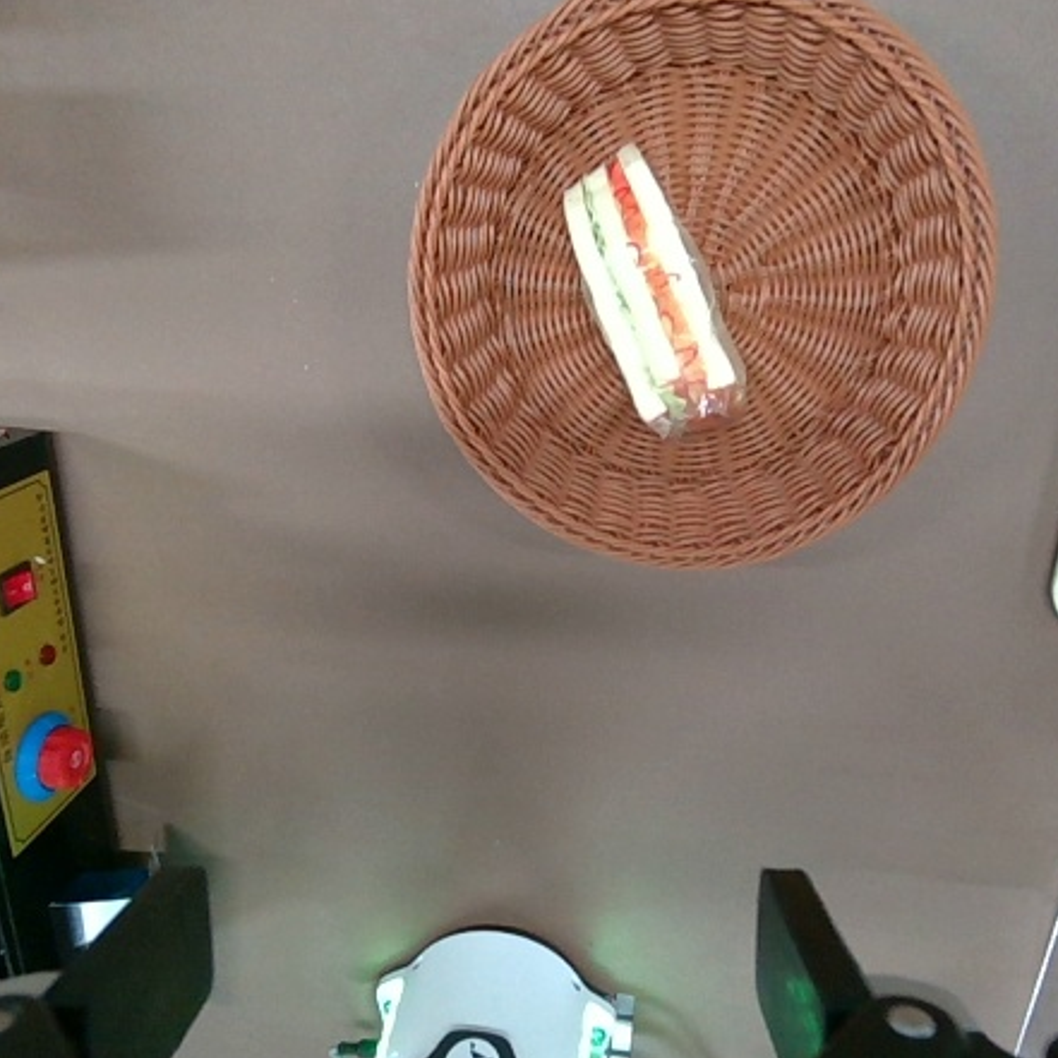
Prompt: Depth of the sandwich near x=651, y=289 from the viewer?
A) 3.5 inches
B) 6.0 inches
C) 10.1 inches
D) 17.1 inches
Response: D)

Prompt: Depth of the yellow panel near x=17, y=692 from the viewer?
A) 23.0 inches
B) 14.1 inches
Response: A)

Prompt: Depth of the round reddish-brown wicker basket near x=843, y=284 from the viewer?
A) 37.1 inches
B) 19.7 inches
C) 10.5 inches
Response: B)

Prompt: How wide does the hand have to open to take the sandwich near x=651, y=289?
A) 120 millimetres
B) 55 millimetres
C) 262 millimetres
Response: B)

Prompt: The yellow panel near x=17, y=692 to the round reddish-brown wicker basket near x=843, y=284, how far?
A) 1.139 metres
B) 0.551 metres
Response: B)

